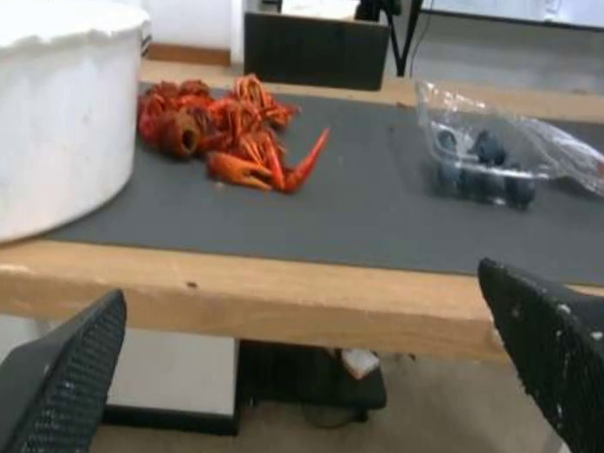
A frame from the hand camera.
Prompt: the spot at (539, 7) further from lens than the spot at (209, 277)
Response: Yes.

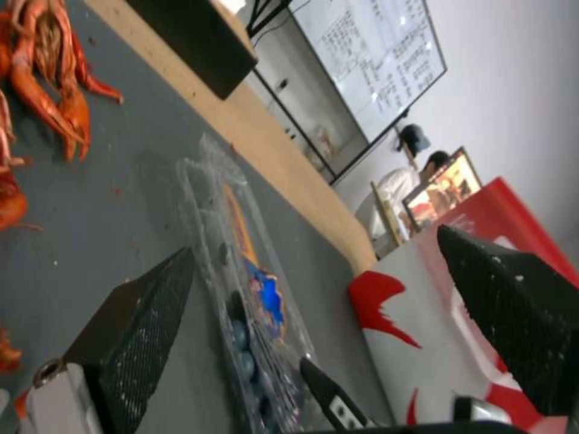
Prompt: the spot at (460, 80) further from lens than the spot at (93, 111)
Response: Yes.

